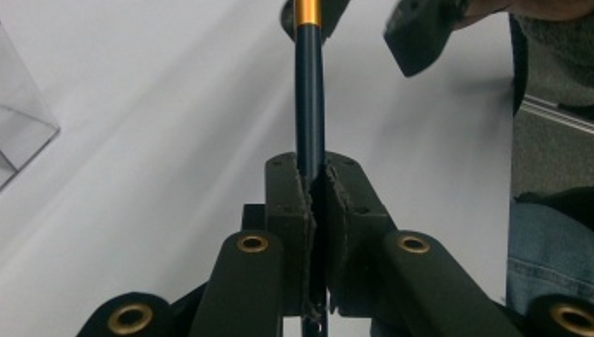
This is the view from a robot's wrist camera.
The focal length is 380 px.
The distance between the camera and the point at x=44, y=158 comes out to 24 centimeters.
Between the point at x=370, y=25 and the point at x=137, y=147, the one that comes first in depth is the point at x=137, y=147.
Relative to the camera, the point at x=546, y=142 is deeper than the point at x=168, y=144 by 99 centimeters.
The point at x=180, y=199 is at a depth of 24 centimeters.
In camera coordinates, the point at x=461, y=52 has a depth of 36 centimeters.
